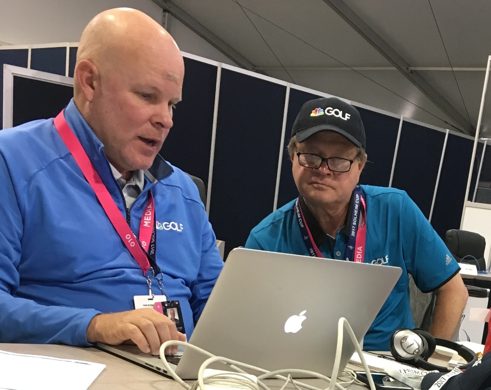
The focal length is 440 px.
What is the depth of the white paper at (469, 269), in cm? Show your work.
Opposite edges: (458, 263), (477, 274)
Physical size: about 15.2 cm
Apparent size = sqrt((477 - 458)^2 + (274 - 263)^2) = 22 px
Distance = focal length * physical size / apparent size = 440 * 15.2 / 22 = 304.0 cm
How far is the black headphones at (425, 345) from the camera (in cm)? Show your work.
Opposite edges: (391, 337), (474, 362)
Physical size: about 22.4 cm
Apparent size = sqrt((474 - 391)^2 + (362 - 337)^2) = 87 px
Distance = focal length * physical size / apparent size = 440 * 22.4 / 87 = 113.3 cm
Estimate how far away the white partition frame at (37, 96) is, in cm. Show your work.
Opposite edges: (3, 95), (72, 95)
Physical size: about 28.2 cm
Apparent size = 72 - 3 = 69 px
Distance = focal length * physical size / apparent size = 440 * 28.2 / 69 = 179.8 cm
